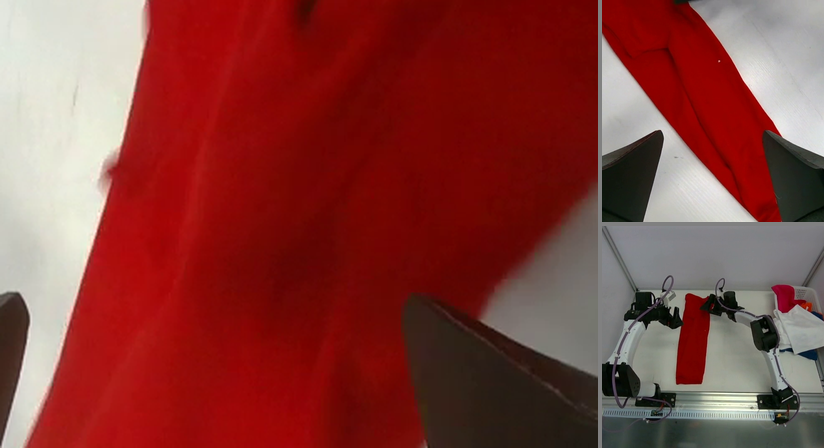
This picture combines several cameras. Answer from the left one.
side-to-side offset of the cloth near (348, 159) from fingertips 3.7cm to the right
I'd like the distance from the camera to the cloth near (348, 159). 17.4cm
